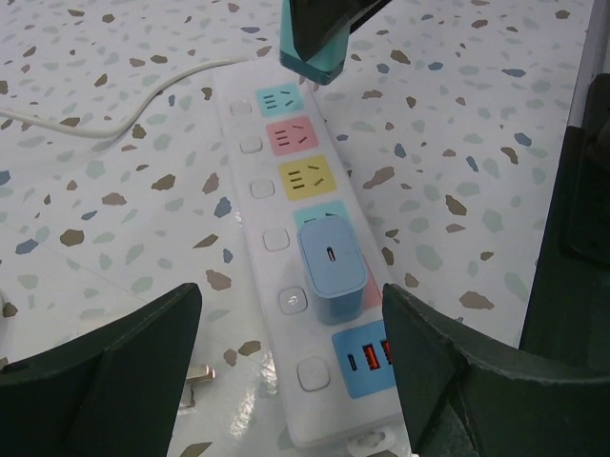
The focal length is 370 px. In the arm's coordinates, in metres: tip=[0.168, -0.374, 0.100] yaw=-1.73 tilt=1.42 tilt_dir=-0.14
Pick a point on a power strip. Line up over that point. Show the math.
Power strip: at (291, 181)
Where the gripper would land: (303, 339)
Offset right in the image ≈ -0.008 m
Offset up in the image ≈ 0.107 m
Image right, in the arm's axes = (cos(yaw), sin(yaw)) = (cos(-1.73), sin(-1.73)) = (-0.159, -0.987)
Image up, in the arm's axes = (-sin(yaw), cos(yaw)) = (0.987, -0.159)
Move = offset right × image right + offset up × image up = -0.008 × (-0.159, -0.987) + 0.107 × (0.987, -0.159) = (0.107, -0.009) m
Goal = tip + move = (0.168, -0.374) + (0.107, -0.009) = (0.275, -0.383) m
Distance to move = √(0.107² + (-0.009)²) = 0.107 m
Lined up before moving (within 0.02 m)? 0.107 ≥ 0.02, so no
